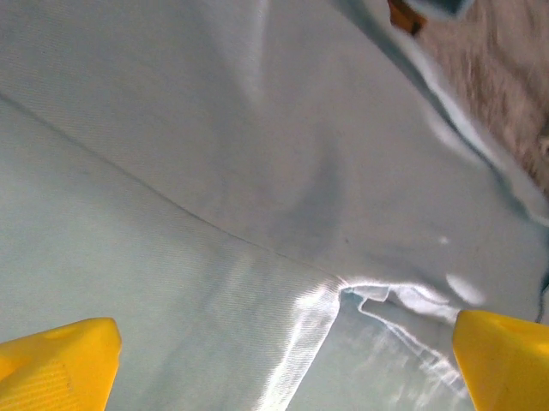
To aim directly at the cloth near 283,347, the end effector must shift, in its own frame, down.
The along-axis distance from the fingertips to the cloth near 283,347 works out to 96 mm.
